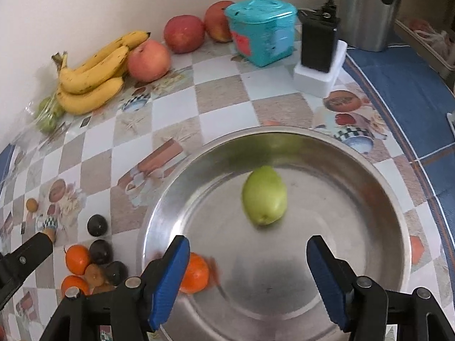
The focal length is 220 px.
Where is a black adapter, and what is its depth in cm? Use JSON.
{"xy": [319, 39], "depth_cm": 18.6}
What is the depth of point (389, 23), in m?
0.23
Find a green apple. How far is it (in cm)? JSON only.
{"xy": [264, 192], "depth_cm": 18.3}
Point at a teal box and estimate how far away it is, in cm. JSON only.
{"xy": [262, 23], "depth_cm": 21.3}
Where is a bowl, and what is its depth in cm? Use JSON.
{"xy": [258, 330], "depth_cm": 16.0}
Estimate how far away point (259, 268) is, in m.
0.18
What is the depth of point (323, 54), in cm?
20.2
